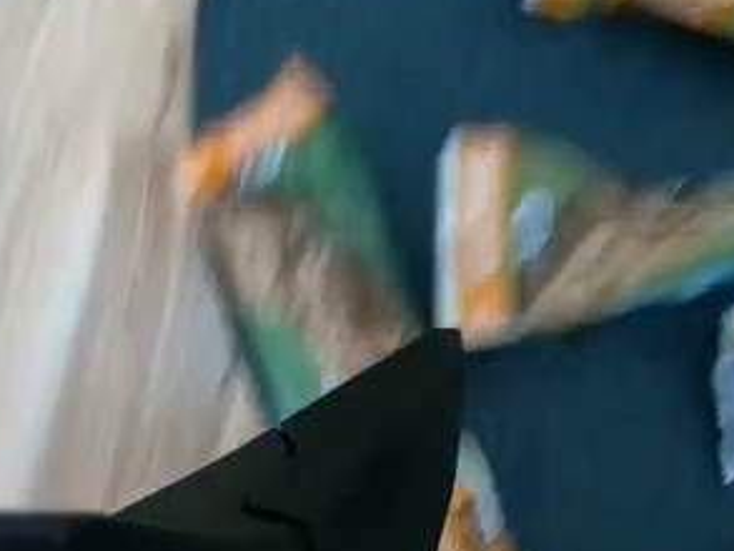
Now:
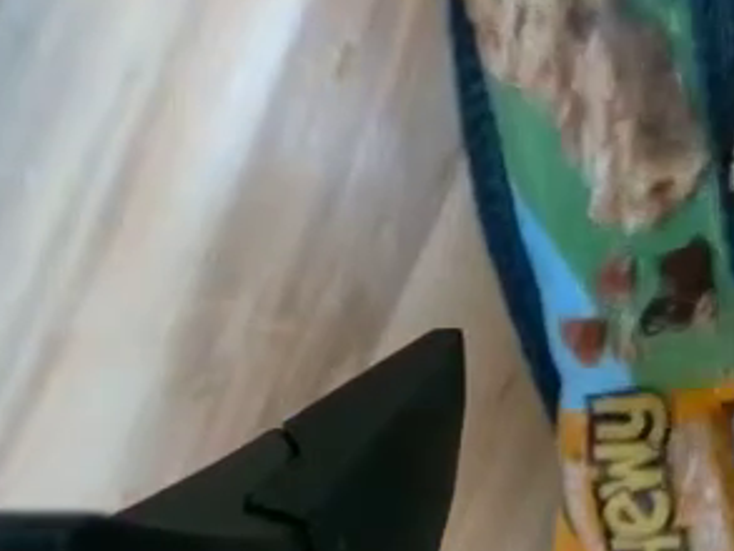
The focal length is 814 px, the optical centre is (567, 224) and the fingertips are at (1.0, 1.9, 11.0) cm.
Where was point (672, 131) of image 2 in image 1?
[375, 308]
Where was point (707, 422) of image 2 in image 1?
[455, 516]
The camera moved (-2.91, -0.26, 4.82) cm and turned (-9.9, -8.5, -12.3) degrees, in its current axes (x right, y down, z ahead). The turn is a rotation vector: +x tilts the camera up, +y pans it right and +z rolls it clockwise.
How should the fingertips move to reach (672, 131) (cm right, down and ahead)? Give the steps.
In image 1: (375, 308)
Lens distortion: small
With the camera's turn undone = (375, 308) rotated by (9.9, 8.5, 12.3) degrees = (500, 138)
Disparity in x = 500 − 672 = -172 px
Pixels from centre = 500 − 567 = -67 px
Depth = (focal length × move right − pixels from centre × move ahead) / disparity = (814 × (-2.91) − (-67) × 4.82) / (-172) = (-2368.74 − (-322.94)) / (-172) = -2045.8 / (-172) = 11.9 cm
Right of the camera = (x − centre x) × depth / focal length = (672 − 567) × 11.9 / 814 = 1.5 cm
Down from the camera = (y − centre y) × depth / focal length = (131 − 224) × 11.9 / 814 = -1.4 cm
From the fingertips = (right, down, depth) − fingertips = (1.5, -1.4, 11.9) − (1.0, 1.9, 11.0) = (0.5, -3.3, 0.9) cm
Between the fingers? no
